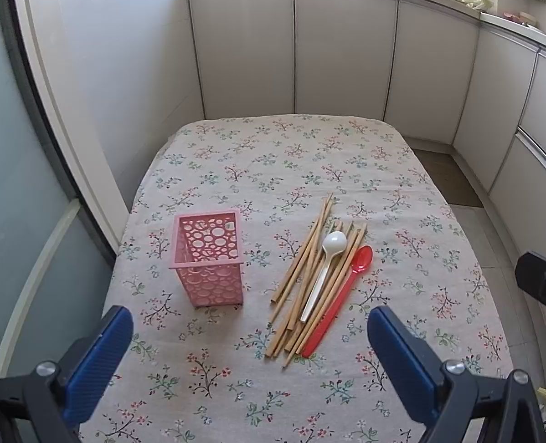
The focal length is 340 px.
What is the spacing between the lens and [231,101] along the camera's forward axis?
1.09 metres

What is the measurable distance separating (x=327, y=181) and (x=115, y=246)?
0.39 meters

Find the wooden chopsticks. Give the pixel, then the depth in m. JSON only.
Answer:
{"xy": [309, 279], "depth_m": 0.366}

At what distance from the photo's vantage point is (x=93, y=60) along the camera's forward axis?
40.4 cm

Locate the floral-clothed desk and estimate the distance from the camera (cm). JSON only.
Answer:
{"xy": [307, 420], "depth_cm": 24.2}

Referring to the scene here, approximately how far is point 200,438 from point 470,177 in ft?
4.41

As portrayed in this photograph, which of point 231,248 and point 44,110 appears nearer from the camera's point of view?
point 44,110

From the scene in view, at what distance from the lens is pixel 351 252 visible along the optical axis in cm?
39.5

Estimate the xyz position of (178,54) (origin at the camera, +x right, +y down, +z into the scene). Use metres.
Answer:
(-0.309, -0.579, 0.801)

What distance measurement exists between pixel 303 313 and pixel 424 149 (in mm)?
1203

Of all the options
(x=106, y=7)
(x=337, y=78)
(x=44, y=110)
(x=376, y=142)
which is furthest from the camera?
(x=337, y=78)

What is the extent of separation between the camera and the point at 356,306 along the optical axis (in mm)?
342

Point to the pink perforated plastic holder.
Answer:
(209, 259)

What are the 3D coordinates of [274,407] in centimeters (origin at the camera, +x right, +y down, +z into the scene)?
(0.6, 19.8, 25.3)

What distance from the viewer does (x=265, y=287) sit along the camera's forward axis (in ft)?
1.18

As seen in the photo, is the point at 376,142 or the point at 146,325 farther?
the point at 376,142

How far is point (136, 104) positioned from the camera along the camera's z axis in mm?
603

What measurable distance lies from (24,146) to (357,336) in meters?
0.45

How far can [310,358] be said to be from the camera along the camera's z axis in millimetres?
295

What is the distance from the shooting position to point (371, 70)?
0.95 meters
